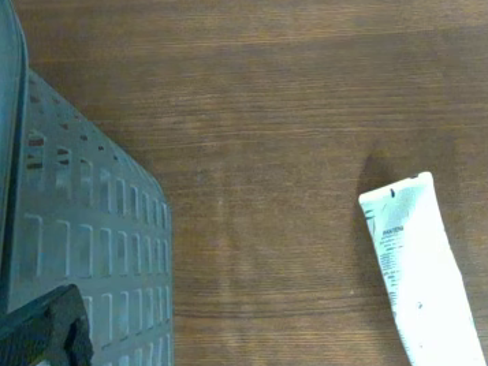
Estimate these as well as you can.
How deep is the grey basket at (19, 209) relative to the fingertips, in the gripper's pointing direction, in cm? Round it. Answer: 5 centimetres.
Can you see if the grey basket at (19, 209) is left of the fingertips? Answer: Yes.
